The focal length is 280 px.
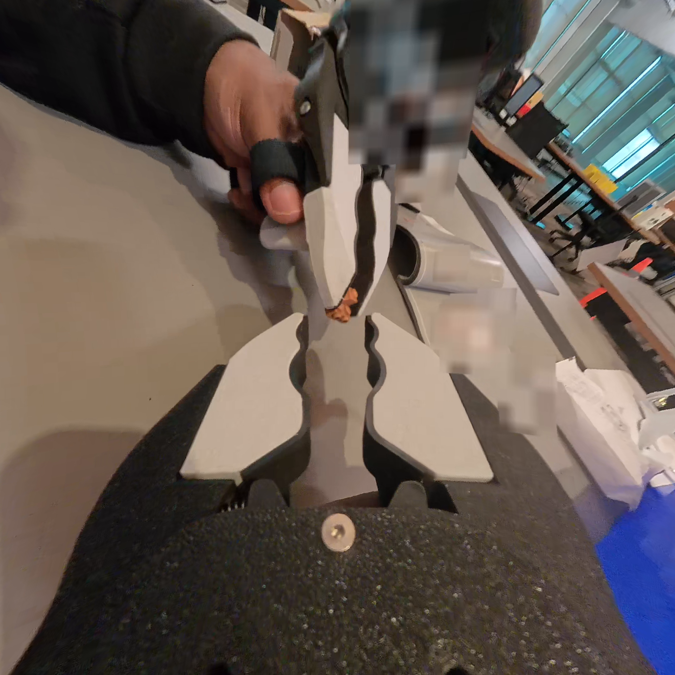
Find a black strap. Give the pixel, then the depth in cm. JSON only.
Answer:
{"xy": [274, 160], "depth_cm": 14.3}

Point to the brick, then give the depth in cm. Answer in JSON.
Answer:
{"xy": [341, 310], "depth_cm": 15.1}

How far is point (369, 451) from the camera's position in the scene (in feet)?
0.25

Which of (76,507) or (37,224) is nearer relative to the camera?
(76,507)

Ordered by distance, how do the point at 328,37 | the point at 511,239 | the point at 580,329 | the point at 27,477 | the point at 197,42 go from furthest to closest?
the point at 511,239 > the point at 580,329 > the point at 197,42 > the point at 328,37 > the point at 27,477

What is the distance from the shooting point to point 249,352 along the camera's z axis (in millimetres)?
99

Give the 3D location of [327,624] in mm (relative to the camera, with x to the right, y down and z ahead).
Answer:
(-1, 41, 40)

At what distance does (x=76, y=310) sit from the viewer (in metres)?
0.14

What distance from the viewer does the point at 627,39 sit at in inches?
191.04

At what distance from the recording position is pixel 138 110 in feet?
0.68

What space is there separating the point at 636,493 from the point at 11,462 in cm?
39.7

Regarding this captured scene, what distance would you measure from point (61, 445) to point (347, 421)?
134 mm

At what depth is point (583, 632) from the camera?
4.0 cm

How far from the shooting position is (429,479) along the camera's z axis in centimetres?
6.3

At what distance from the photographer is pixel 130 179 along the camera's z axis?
0.20 meters

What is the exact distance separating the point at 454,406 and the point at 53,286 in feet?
0.63

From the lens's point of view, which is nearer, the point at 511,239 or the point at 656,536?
the point at 656,536

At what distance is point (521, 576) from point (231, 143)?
0.774ft

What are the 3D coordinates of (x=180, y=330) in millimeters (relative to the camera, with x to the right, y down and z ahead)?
(-89, -4, 160)
